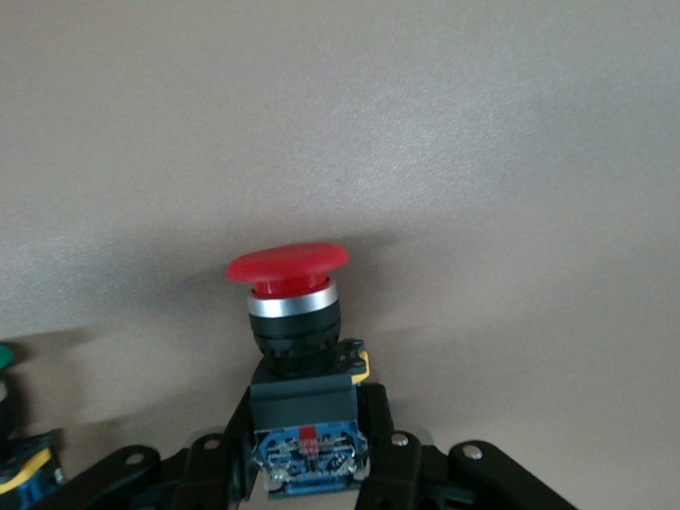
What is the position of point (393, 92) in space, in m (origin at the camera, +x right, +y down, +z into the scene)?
(0.018, -0.059, 0.146)

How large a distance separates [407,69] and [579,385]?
13.8cm

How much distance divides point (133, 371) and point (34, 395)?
0.039 metres

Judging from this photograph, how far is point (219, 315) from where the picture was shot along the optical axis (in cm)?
15.5

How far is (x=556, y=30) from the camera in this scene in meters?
0.145

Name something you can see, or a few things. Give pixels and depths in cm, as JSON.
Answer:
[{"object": "red button", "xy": [290, 266], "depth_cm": 12.9}, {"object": "brown worktop", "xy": [478, 160], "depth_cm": 15.0}]

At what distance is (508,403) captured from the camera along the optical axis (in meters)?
0.161

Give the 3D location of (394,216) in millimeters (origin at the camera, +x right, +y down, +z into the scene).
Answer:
(19, -15, 152)

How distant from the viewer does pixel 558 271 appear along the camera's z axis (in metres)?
0.156

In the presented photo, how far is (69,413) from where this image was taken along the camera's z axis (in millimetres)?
157

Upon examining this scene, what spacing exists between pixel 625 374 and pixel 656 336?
19mm

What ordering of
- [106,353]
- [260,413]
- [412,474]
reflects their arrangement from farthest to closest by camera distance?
[106,353]
[260,413]
[412,474]

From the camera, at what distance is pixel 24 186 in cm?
14.7

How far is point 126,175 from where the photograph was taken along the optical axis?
0.484ft

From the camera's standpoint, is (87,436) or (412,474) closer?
(412,474)

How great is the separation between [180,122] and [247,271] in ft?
0.201

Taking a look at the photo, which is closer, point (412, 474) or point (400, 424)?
point (412, 474)

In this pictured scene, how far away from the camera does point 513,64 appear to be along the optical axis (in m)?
0.146
